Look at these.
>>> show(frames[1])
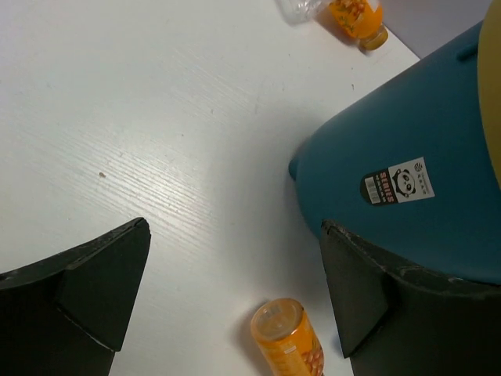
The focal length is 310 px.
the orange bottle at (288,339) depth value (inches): 12.1
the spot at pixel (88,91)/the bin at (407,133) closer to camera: bin at (407,133)
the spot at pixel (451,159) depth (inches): 7.9
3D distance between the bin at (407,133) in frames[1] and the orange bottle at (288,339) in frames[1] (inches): 8.8
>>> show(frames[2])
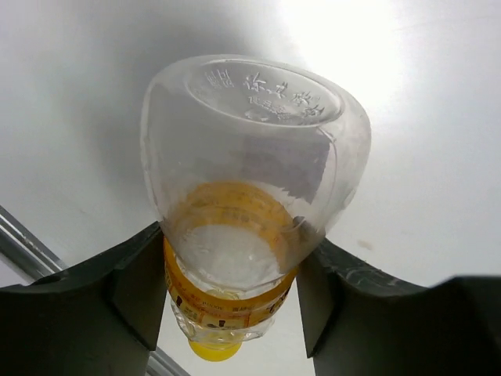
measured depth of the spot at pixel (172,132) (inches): 7.3
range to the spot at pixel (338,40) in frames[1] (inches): 20.1
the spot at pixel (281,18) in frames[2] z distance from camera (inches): 6.2
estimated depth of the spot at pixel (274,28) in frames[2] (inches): 6.3
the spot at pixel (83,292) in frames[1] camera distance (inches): 3.5
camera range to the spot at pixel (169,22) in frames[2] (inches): 6.3
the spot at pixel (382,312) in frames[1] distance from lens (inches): 3.2
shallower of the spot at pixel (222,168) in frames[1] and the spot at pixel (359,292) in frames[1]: spot at pixel (359,292) in frames[1]
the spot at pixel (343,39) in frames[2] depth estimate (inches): 6.3
